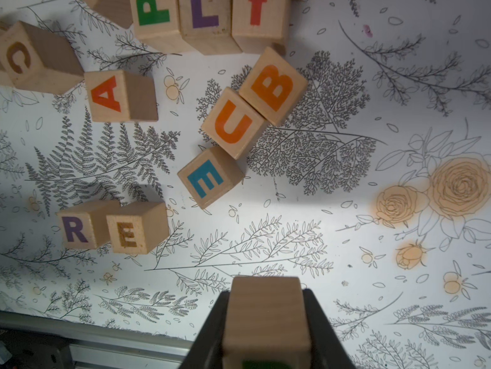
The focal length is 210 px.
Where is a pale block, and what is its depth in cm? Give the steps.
Location: (274, 87)
Edge pixels: (252, 69), (295, 105)
Size in the image = √((295 - 252)² + (105 - 69)²) = 56 px
Real size ≈ 3.1 cm
Depth = focal length × real size / size in the image = 210 × 3.1 / 56 = 11.6 cm
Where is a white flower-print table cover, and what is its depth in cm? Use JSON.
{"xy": [396, 199], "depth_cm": 15.2}
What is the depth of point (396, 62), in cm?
13.5
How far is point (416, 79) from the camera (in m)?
0.14
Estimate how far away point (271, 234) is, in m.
0.17
